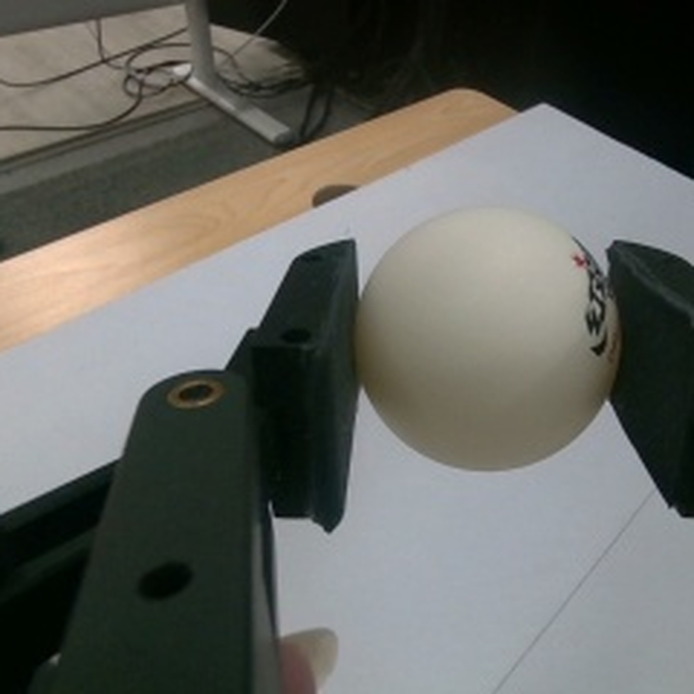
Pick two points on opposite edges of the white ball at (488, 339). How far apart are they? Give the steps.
True span: about 4.2 cm
Opposite edges: (357, 339), (620, 339)
Span in the image = 620 - 357 = 263 px
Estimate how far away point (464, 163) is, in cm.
53.2
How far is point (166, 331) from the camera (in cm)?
36.5
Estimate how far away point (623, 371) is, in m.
0.10
